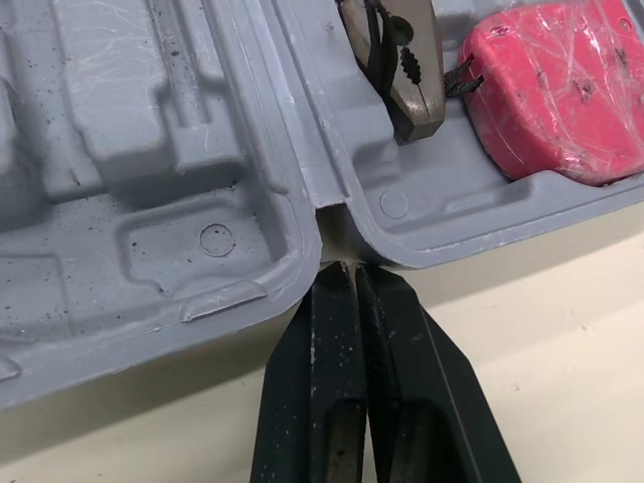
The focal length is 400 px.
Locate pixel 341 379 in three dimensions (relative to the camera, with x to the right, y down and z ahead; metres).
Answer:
(0.003, 0.021, 0.061)

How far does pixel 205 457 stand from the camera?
0.280 ft

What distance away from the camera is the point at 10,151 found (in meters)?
0.075

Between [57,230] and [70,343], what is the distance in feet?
0.102

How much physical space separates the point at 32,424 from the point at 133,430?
0.064 ft

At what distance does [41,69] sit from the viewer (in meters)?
0.088

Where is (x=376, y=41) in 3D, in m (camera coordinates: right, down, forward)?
(0.013, -0.048, 0.092)

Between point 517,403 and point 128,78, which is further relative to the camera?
point 517,403

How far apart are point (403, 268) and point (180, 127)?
0.059 meters

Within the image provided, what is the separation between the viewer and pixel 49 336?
3.16 inches

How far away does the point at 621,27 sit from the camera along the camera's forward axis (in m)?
0.119

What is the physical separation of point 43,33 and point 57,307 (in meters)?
0.066

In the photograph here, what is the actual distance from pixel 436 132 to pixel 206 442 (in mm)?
101

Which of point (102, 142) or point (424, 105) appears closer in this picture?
point (102, 142)

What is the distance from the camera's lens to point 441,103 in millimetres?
101

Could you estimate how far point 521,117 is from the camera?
10.3 centimetres

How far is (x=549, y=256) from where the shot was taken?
0.119 m

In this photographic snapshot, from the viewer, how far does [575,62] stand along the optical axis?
0.361ft

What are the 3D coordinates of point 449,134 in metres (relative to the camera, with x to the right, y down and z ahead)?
(0.037, -0.033, 0.116)

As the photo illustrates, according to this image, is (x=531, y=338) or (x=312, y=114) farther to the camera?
(x=531, y=338)

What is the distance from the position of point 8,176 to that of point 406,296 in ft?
0.266
